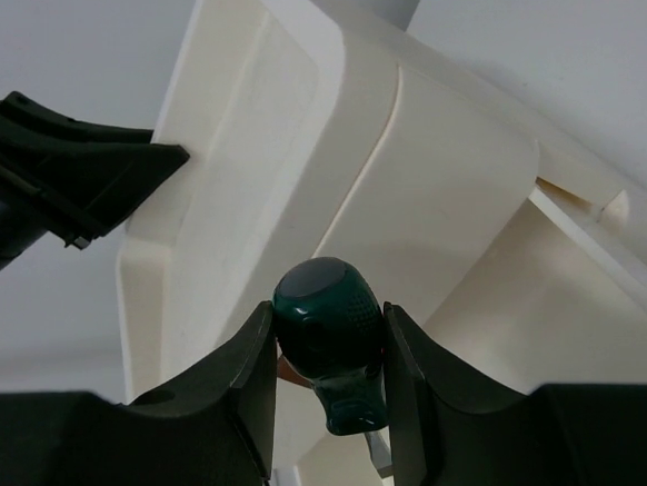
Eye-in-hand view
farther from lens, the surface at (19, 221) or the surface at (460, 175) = The surface at (19, 221)
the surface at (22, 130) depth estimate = 28.7 cm
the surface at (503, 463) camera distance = 4.7 cm
